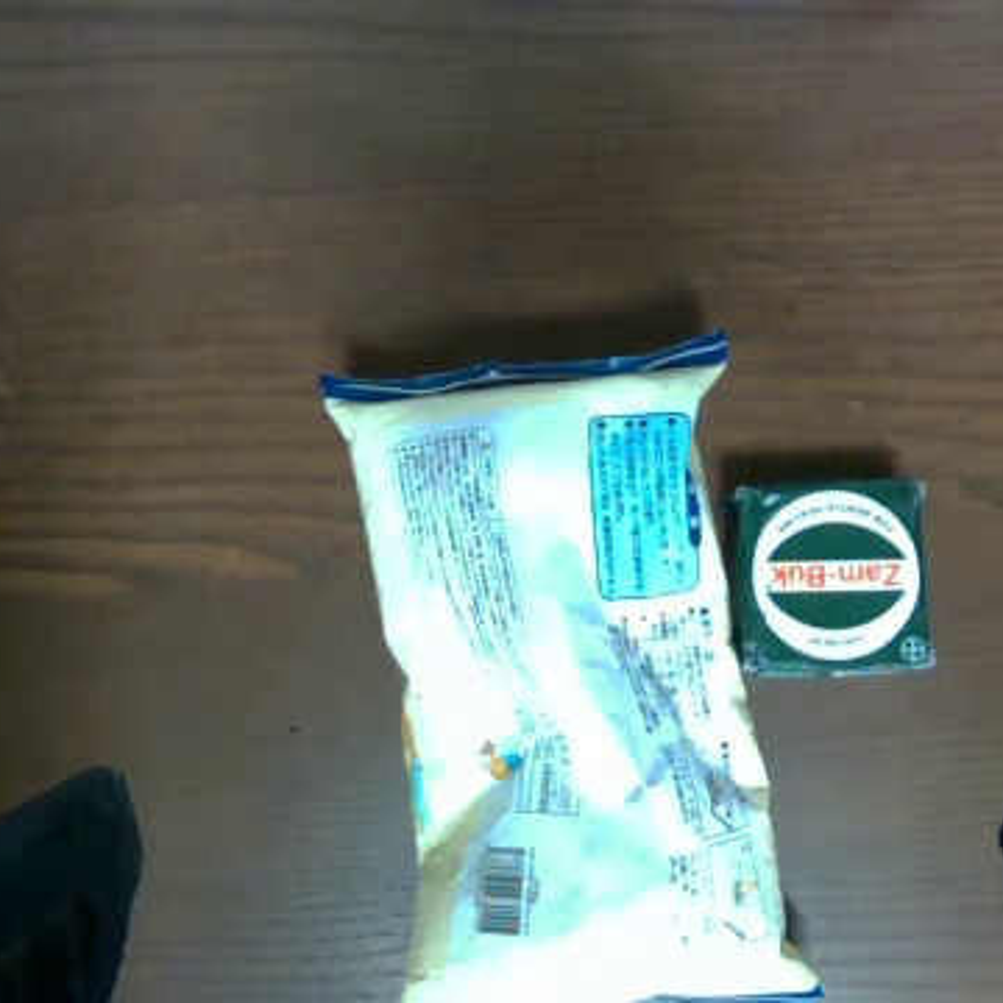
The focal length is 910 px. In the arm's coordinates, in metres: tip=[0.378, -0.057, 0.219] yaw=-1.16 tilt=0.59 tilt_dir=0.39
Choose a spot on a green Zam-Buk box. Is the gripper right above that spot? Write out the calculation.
Green Zam-Buk box: pixel (831, 558)
Spot straight below the gripper: (550, 693)
Error right in the image ≈ 0.092 m
Error up in the image ≈ 0.043 m
Image right, in the arm's axes = (cos(yaw), sin(yaw)) = (cos(-1.16), sin(-1.16)) = (0.399, -0.917)
Image up, in the arm's axes = (-sin(yaw), cos(yaw)) = (0.917, 0.399)
Move = error right × image right + error up × image up = 0.092 × (0.399, -0.917) + 0.043 × (0.917, 0.399) = (0.076, -0.067) m
New position = tip + move = (0.378, -0.057) + (0.076, -0.067) = (0.454, -0.124) m
Distance to move = √(0.076² + (-0.067)²) = 0.101 m
Lined up (within 0.02 m)? 0.101 ≥ 0.02, so no
